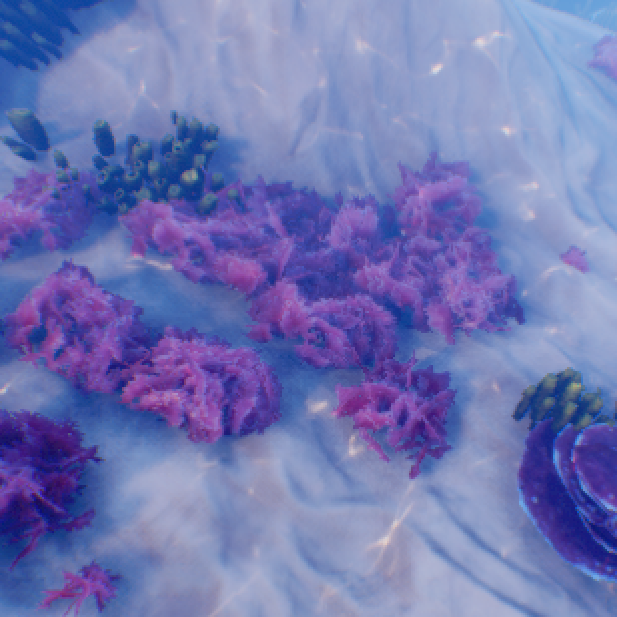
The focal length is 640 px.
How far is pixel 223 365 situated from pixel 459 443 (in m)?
2.49

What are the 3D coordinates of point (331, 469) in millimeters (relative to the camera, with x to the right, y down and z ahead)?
(233, 1497, 5815)

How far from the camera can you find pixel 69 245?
7.23m

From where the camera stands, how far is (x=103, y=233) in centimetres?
763

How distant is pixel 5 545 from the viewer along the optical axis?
4.50 metres

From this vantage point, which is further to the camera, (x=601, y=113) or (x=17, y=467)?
(x=601, y=113)

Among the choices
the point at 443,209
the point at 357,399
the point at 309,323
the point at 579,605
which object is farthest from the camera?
the point at 443,209

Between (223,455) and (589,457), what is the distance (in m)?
3.36

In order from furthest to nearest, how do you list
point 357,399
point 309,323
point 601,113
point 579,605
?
point 601,113 > point 309,323 > point 357,399 > point 579,605

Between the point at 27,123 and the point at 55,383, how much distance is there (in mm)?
3380

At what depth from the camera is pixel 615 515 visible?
5.41 m

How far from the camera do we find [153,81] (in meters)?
8.28

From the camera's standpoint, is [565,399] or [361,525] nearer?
[361,525]

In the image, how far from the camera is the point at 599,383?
7.41m

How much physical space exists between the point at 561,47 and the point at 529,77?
146 inches

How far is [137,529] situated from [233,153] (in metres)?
4.97

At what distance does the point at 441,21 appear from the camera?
349 inches

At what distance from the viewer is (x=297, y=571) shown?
4.99 metres

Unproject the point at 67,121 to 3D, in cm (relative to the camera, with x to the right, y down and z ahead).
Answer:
(-289, -225, 832)

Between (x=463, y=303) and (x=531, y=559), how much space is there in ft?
10.5

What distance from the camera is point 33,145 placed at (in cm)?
806

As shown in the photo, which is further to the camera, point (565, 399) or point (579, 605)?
point (565, 399)

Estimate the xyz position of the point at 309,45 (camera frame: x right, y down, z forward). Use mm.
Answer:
(60, -3285, 8357)
